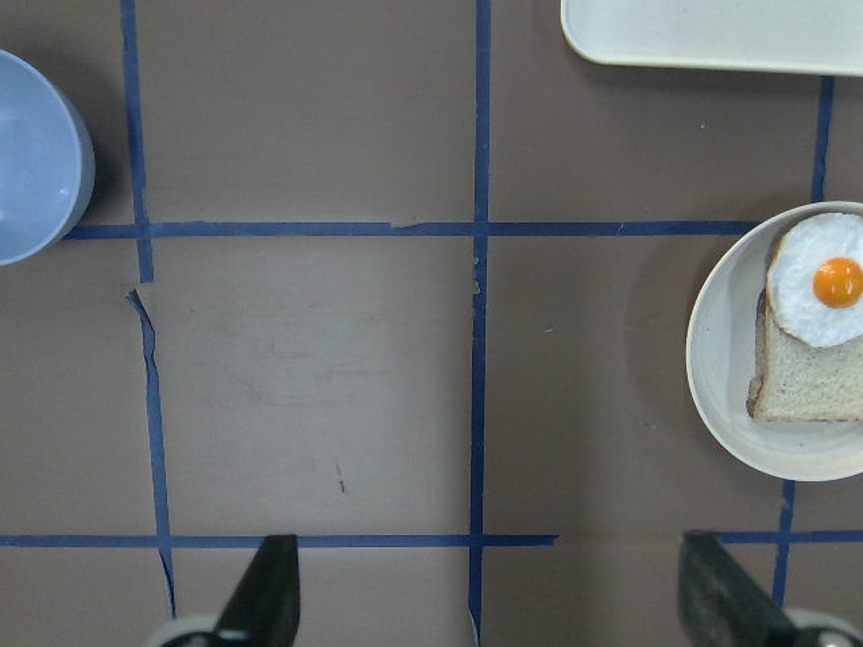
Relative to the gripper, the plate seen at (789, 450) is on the right.
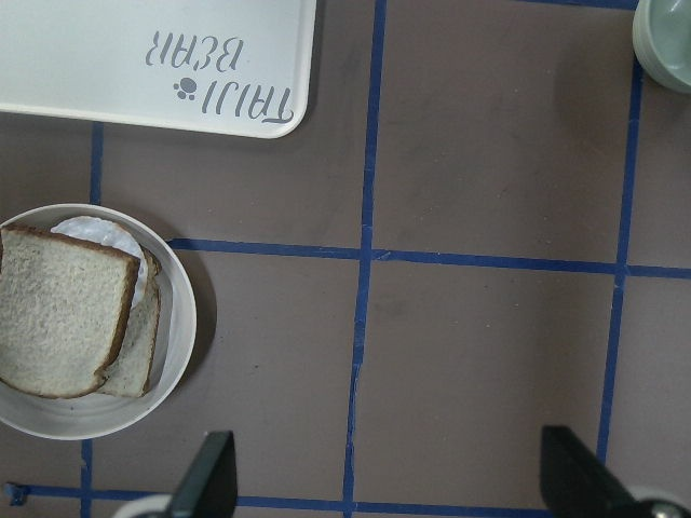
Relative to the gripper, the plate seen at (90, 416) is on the left.
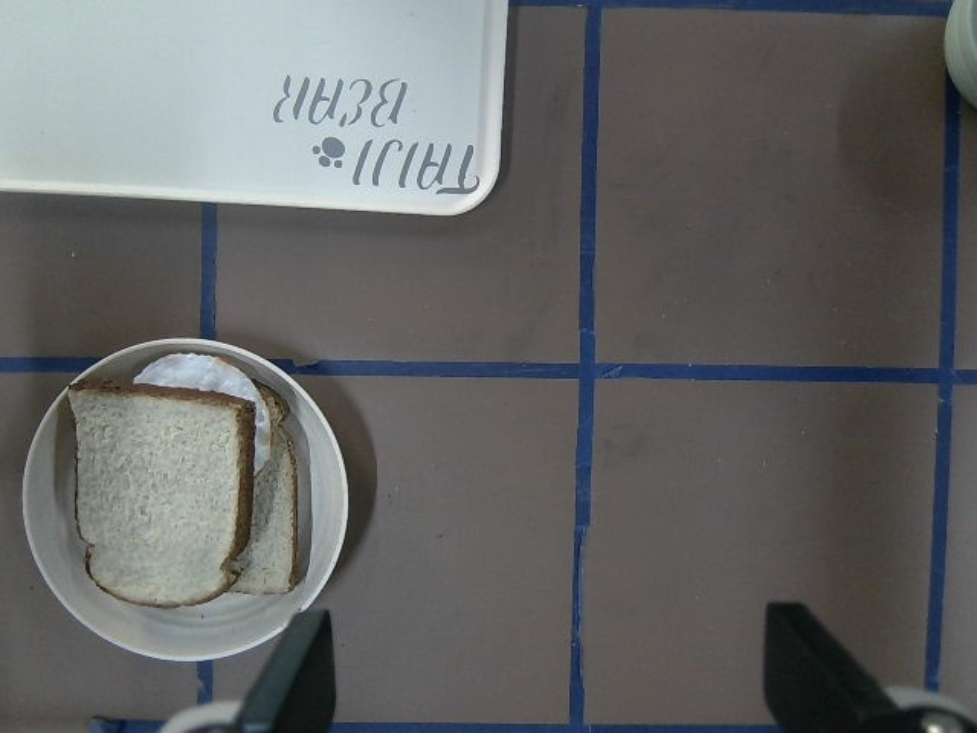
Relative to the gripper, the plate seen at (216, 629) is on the left.
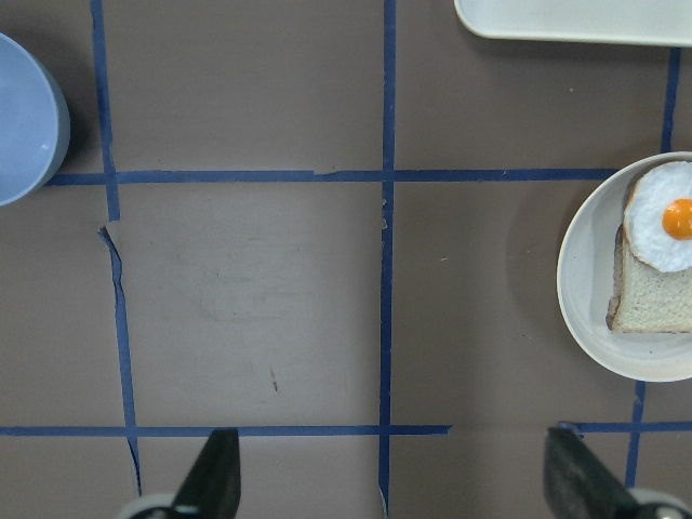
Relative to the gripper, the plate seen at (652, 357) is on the right.
